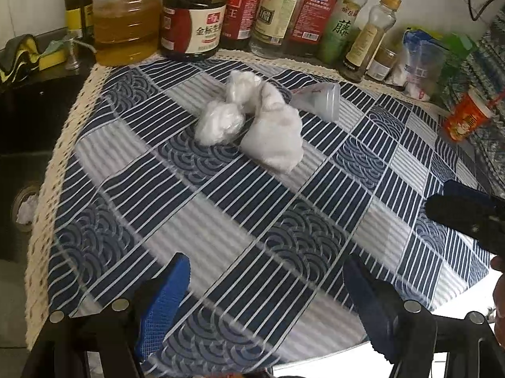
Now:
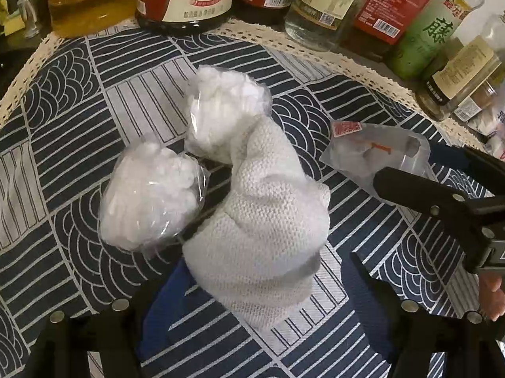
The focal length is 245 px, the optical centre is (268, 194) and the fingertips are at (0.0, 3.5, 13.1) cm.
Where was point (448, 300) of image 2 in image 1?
[395, 173]
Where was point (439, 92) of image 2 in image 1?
[351, 64]
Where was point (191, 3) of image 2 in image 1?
[202, 42]
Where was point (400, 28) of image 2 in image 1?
[318, 34]
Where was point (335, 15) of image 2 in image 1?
[279, 36]
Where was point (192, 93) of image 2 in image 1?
[229, 80]
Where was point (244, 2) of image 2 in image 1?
[225, 38]
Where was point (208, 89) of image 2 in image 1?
[237, 79]
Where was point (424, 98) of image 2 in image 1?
[345, 71]
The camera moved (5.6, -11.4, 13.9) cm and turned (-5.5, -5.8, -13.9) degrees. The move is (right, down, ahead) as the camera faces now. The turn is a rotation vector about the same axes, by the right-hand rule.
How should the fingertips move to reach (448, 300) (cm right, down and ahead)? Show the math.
Match in image 1: (395, 173)
Lens distortion: too large to triangulate
Estimated depth ~ 16.8 cm
Right of the camera ~ 17.1 cm
Down from the camera ~ 10.1 cm
From the fingertips = (right, down, depth) - fingertips = (17.1, 10.1, 16.8) - (0.0, 3.5, 13.1) = (17.1, 6.6, 3.7) cm
Between the fingers? no
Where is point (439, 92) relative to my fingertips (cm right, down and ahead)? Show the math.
Match in image 1: (351, 64)
Lens distortion: too large to triangulate
Estimated depth ~ 21.2 cm
Right of the camera ~ 19.7 cm
Down from the camera ~ -11.7 cm
From the fingertips = (right, down, depth) - fingertips = (19.7, -11.7, 21.2) - (0.0, 3.5, 13.1) = (19.7, -15.2, 8.1) cm
Between the fingers? no
